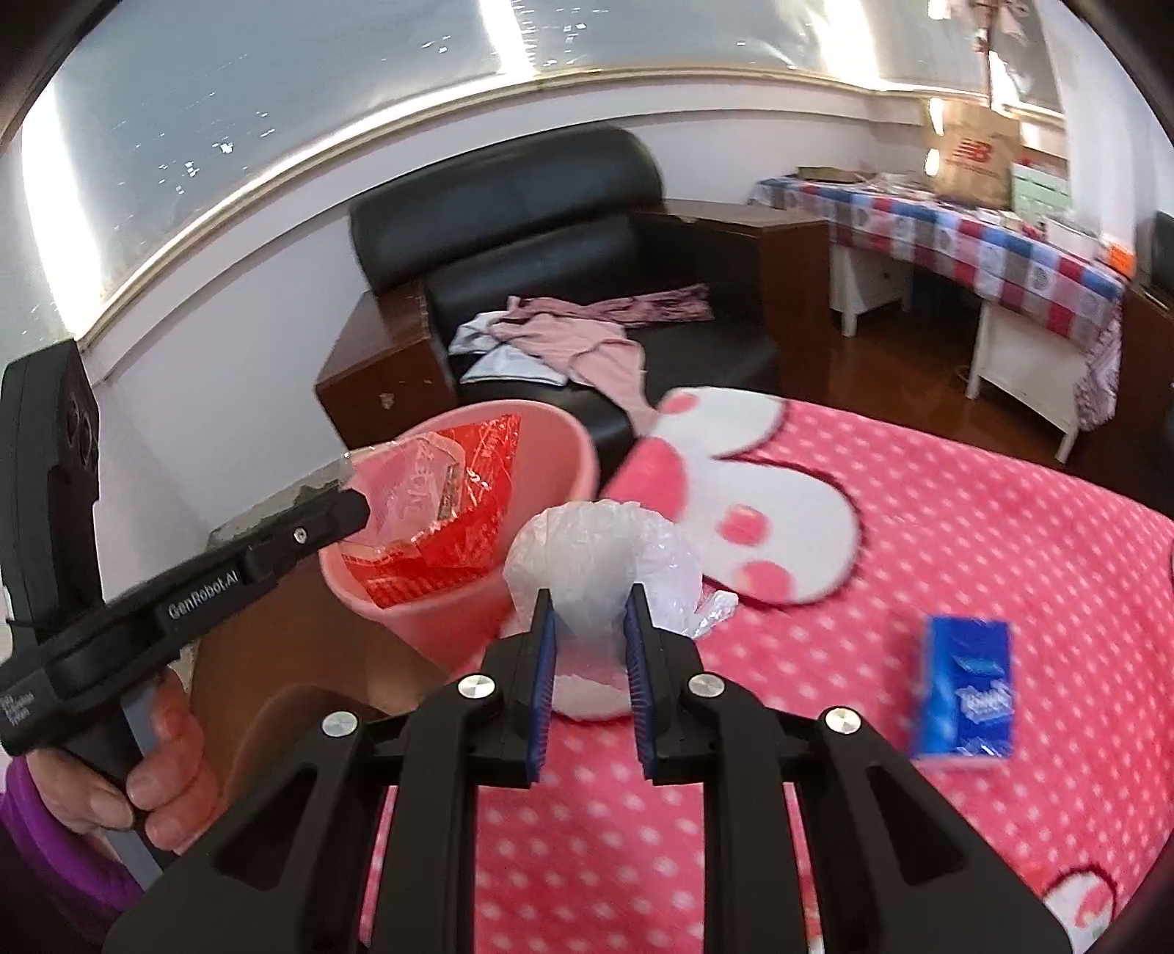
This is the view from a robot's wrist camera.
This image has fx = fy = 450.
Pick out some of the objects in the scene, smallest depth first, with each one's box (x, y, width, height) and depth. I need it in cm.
- pink plastic bucket: [319, 400, 280, 273], 38.5 cm
- pink garment: [487, 284, 226, 152], 75.2 cm
- black leather armchair: [350, 125, 435, 353], 97.8 cm
- white table: [831, 244, 82, 94], 125.3 cm

